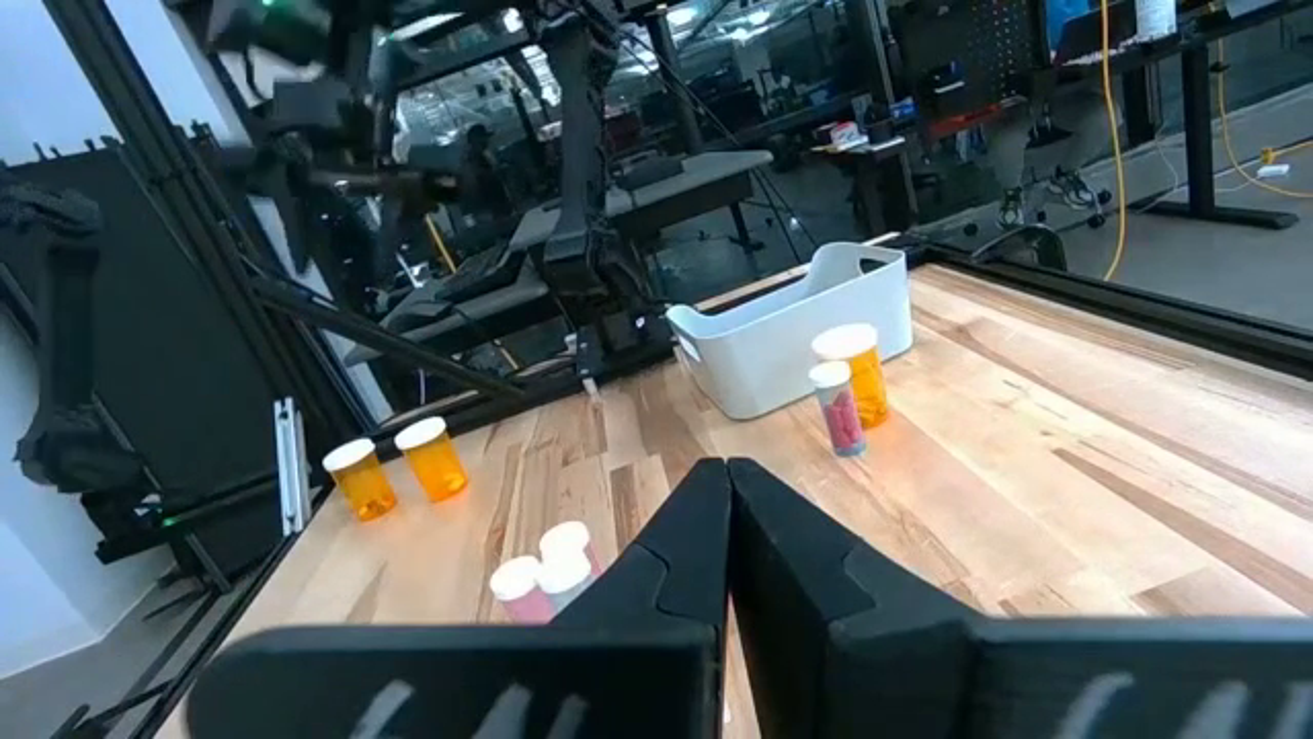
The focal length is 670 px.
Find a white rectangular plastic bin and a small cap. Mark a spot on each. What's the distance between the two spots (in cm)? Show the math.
White rectangular plastic bin: pixel (745, 345), depth: about 51.9 cm
Small cap: pixel (850, 339), depth: about 48.3 cm
Gap across the image: about 7.2 cm
Depth gap = 51.9 - 48.3 = 3.6 cm
Straight-line distance = sqrt(gap across the image^2 + depth gap^2) = sqrt(7.2^2 + 3.6^2) = 8.0 cm
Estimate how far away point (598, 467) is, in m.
0.560
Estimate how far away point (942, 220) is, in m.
3.604
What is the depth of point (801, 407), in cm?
53.8
